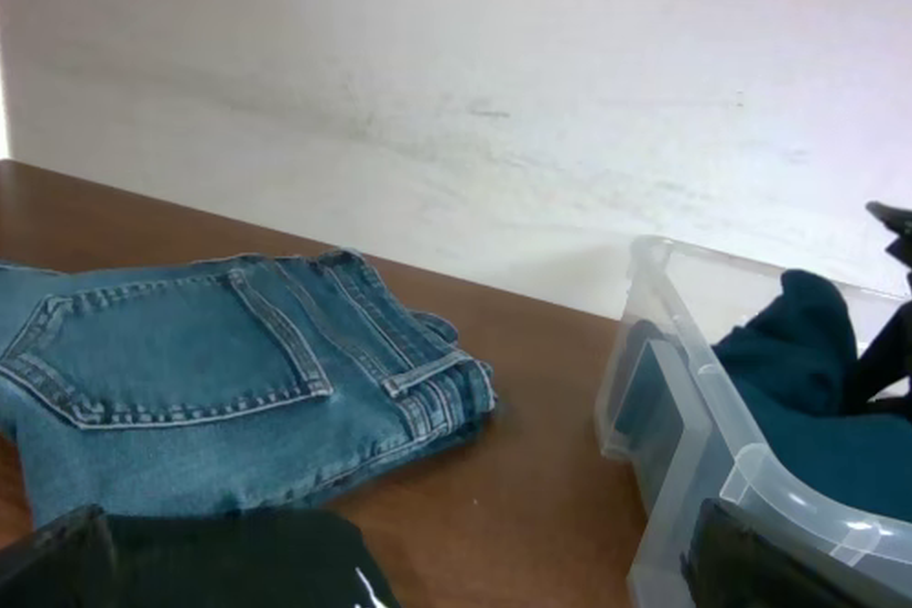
Compared with the jaws, the jeans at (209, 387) are off to the left.
The forward offset of the teal garment at (859, 458) from the gripper's fingertips along the gripper's pointing direction is 5.4 in.
Centering the tool tip on the teal garment at (859, 458) calls for a sideways translation of 7.9 in to the right.
In the gripper's forward direction, the gap from the tips to the jeans measures 7.6 in.
